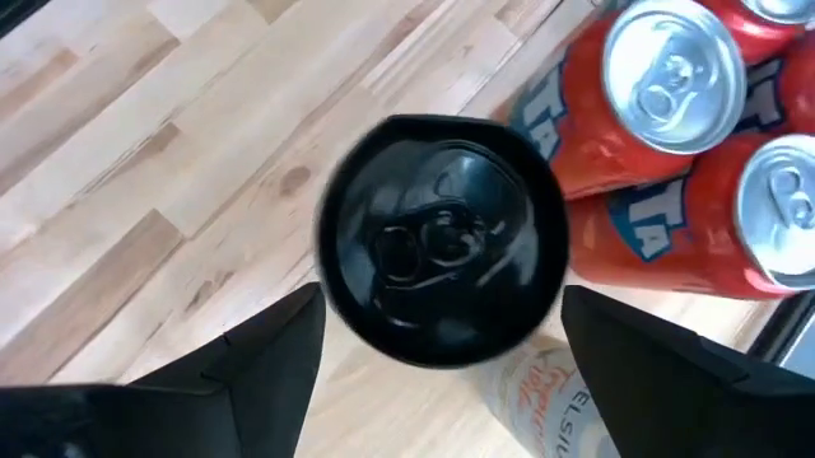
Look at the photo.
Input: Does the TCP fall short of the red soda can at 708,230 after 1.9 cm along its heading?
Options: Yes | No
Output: Yes
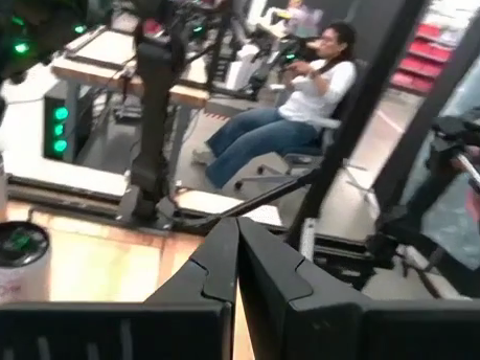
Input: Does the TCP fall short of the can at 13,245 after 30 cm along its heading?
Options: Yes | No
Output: No
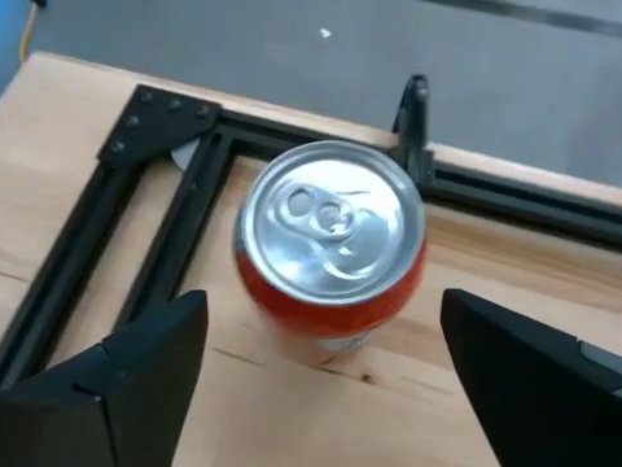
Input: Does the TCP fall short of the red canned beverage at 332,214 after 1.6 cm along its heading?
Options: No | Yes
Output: Yes
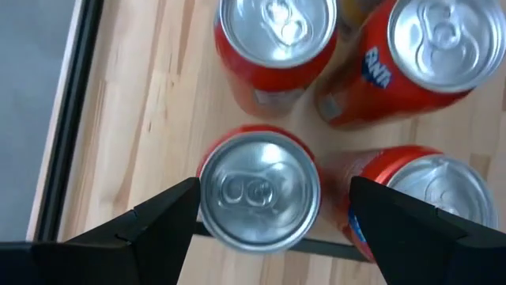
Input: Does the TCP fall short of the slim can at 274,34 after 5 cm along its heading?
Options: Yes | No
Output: No
